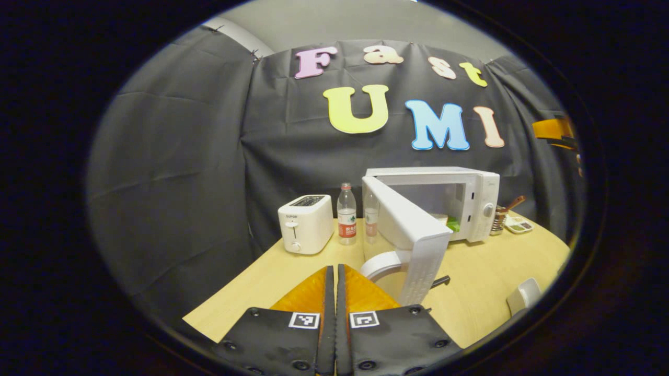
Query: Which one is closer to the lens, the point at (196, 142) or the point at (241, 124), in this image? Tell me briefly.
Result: the point at (196, 142)
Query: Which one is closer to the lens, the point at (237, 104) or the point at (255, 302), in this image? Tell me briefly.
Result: the point at (255, 302)
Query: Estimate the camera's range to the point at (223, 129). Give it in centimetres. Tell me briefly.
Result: Maybe 66.2 cm.
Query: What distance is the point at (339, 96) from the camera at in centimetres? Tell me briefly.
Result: Close to 75.0 cm.
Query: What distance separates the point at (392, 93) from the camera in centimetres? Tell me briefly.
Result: I'd estimate 72.2 cm.
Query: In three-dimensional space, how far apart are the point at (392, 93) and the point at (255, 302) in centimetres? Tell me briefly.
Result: Roughly 111.3 cm.
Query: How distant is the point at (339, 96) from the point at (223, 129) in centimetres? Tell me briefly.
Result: It's about 63.4 cm.
